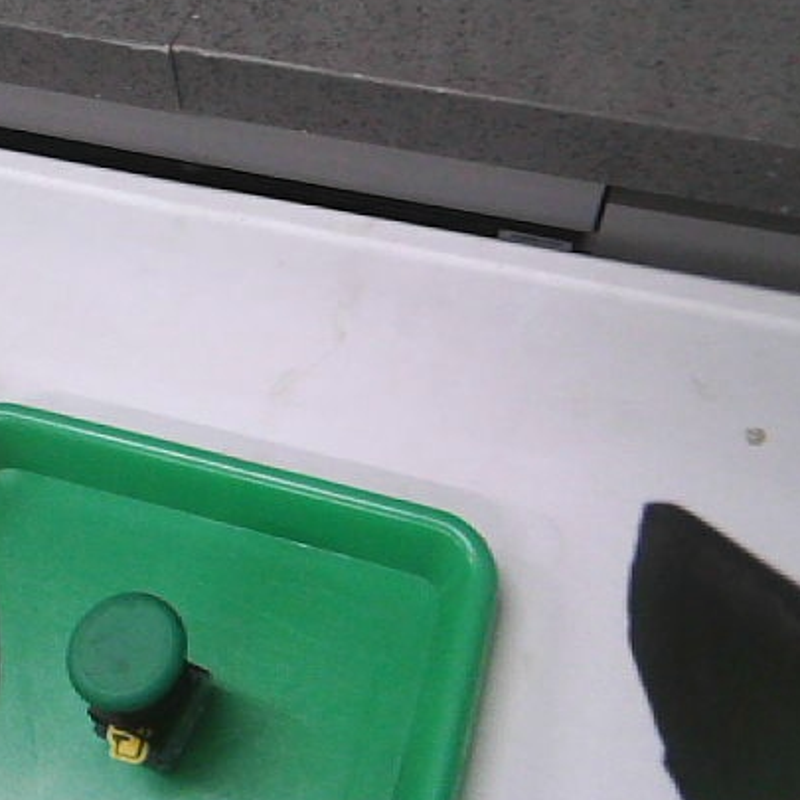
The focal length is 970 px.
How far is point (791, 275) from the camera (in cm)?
50.3
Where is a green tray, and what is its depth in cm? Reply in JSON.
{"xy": [334, 605], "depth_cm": 40.2}
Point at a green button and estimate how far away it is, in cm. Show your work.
Pixel: (129, 648)
Edges: (127, 593), (127, 712)
Size in the image = 712 - 593 = 119 px
Real size ≈ 3.7 cm
Distance from the camera = focal length * real size / size in the image = 970 * 3.7 / 119 = 30.2 cm
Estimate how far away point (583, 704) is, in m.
0.376
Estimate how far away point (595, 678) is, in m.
0.382
